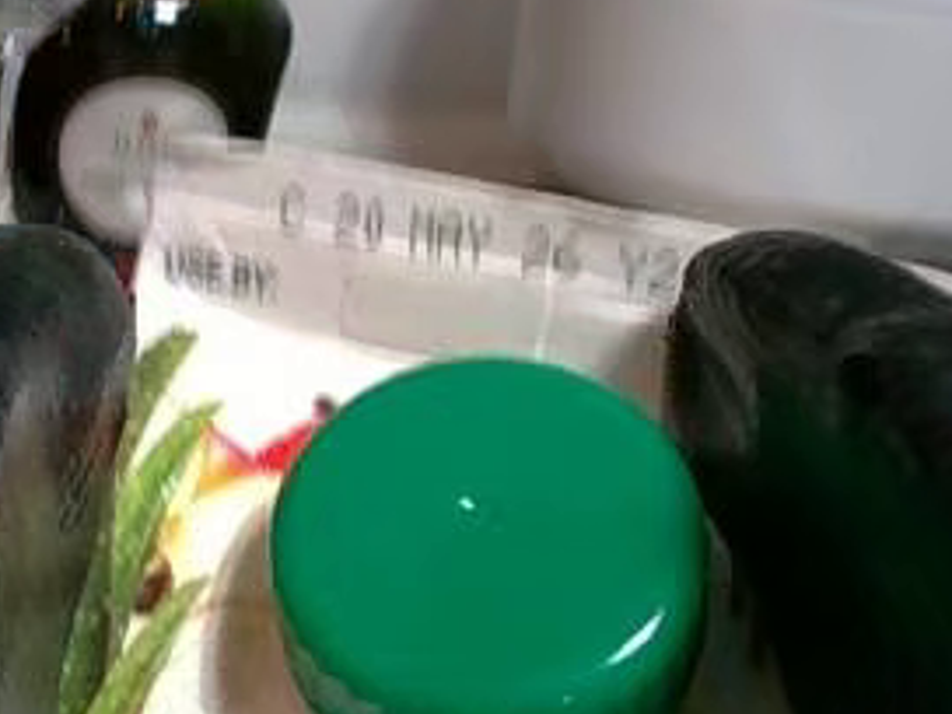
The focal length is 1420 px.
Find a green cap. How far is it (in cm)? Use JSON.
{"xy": [488, 579], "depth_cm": 8.2}
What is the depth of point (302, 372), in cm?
11.4
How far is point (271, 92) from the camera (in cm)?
50.0
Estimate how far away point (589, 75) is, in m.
0.464
